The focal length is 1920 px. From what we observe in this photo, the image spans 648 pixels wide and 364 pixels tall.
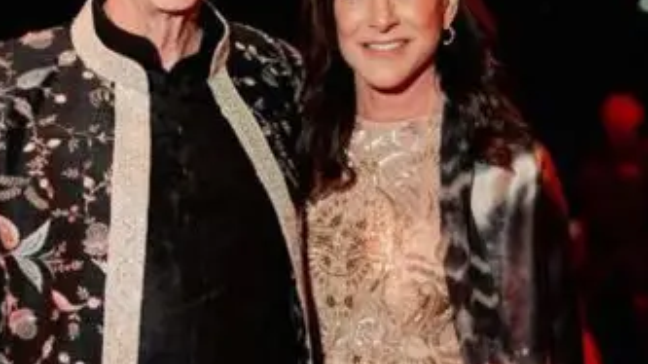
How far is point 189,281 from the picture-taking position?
9.21 ft

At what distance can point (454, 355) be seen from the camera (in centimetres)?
308

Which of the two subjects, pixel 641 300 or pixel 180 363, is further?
pixel 641 300

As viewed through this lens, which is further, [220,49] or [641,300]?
[641,300]

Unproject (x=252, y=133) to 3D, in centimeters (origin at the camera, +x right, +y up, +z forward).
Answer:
(-11, 7, 295)

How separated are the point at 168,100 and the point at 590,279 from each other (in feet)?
19.9

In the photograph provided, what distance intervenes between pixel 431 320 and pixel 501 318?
16 centimetres

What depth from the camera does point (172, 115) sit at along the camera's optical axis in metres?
2.89

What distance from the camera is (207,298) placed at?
2804 millimetres

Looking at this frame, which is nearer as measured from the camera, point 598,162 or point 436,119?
point 436,119

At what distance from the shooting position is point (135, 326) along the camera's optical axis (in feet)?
9.10

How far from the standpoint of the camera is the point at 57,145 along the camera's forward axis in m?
2.81

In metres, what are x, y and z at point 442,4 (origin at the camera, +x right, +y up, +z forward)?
(0.20, 0.29, 3.18)

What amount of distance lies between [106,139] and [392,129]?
581 mm

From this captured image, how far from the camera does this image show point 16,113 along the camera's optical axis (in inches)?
110

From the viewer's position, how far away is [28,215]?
2.77m

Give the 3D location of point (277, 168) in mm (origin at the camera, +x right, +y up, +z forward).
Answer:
(-72, 21, 2971)

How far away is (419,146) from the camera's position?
125 inches

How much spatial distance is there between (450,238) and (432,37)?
0.34 m

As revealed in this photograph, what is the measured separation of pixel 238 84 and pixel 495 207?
0.44m

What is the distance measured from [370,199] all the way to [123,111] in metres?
0.51
